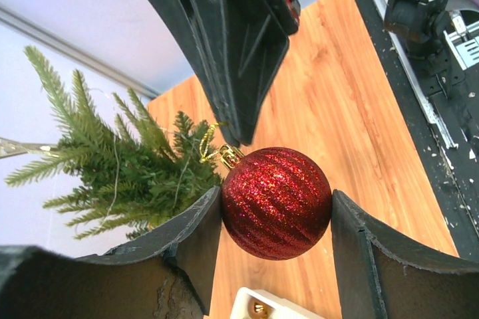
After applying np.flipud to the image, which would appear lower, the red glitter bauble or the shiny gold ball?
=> The red glitter bauble.
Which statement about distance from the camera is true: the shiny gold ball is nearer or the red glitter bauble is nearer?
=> The red glitter bauble is nearer.
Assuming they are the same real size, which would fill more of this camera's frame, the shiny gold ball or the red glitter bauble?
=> The red glitter bauble.
